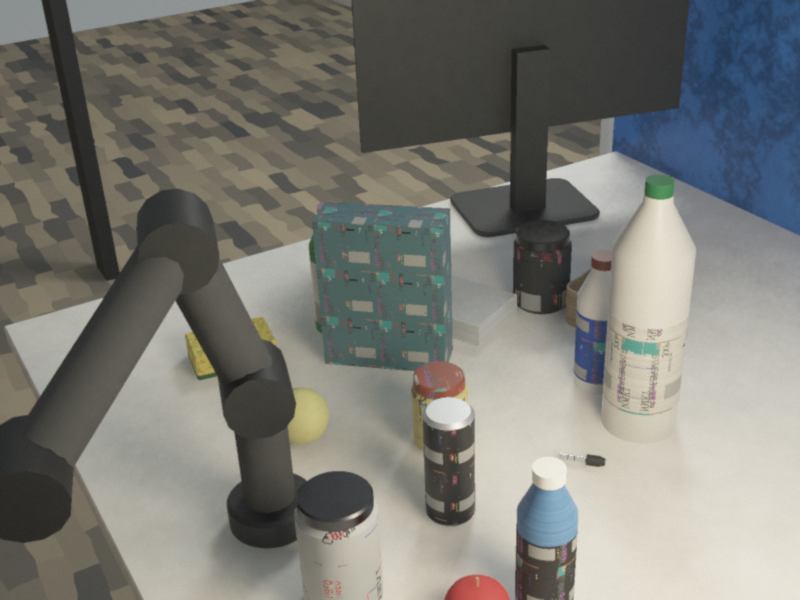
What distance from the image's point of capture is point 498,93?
5.444 ft

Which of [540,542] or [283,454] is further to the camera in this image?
[283,454]

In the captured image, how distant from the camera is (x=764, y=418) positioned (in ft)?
4.082

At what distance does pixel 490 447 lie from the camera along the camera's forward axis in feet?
3.994

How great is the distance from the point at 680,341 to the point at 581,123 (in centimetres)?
282.6

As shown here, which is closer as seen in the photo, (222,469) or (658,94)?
(222,469)

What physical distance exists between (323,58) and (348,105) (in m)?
0.659

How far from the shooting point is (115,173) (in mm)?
3634

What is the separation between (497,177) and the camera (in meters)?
3.470

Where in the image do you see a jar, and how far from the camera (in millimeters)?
[541,266], 1429 millimeters

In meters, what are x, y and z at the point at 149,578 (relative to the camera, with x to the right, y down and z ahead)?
(-0.252, 0.281, 1.056)

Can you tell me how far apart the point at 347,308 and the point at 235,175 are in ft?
7.666

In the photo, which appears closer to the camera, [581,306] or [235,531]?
[235,531]

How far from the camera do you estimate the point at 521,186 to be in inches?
67.73

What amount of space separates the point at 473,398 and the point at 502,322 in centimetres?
17.7

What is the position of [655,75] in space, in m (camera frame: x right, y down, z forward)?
(0.420, -0.369, 1.720)

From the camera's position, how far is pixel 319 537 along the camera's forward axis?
3.082 feet

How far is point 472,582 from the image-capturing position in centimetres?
95.4
